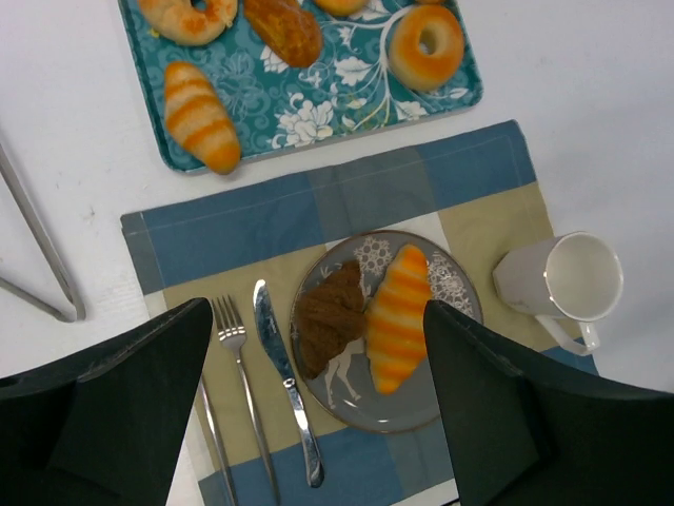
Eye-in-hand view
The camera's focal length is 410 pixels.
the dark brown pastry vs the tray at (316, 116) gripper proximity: The dark brown pastry
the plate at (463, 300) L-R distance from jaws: 151 mm to the right
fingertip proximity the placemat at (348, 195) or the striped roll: The striped roll
